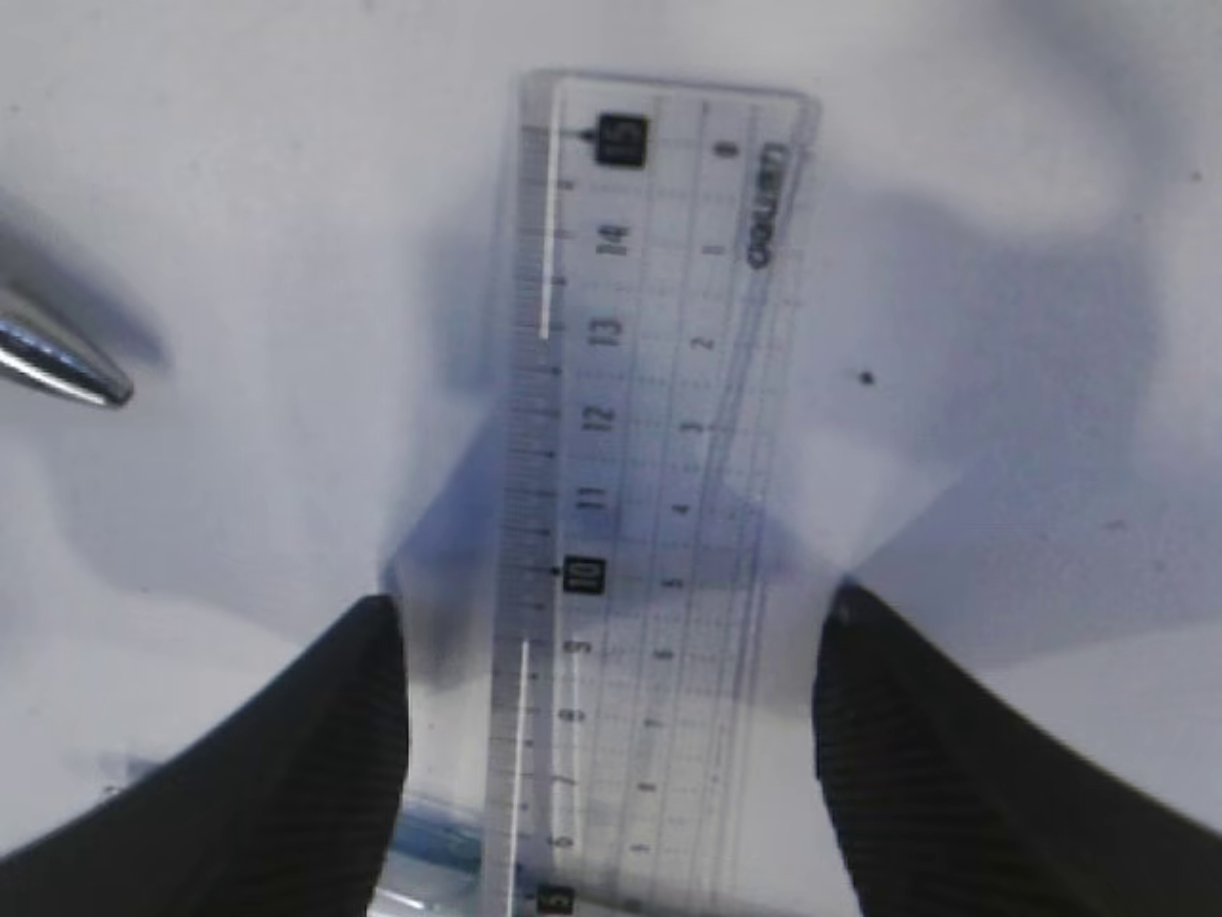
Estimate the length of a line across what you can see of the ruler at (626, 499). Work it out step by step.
Actual size: about 3.1 cm
Edge pixels: (507, 493), (763, 507)
Size in the image = sqrt((763 - 507)^2 + (507 - 493)^2) = 256 px
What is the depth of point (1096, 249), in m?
0.096
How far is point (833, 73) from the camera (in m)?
0.091
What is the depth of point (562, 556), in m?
0.116
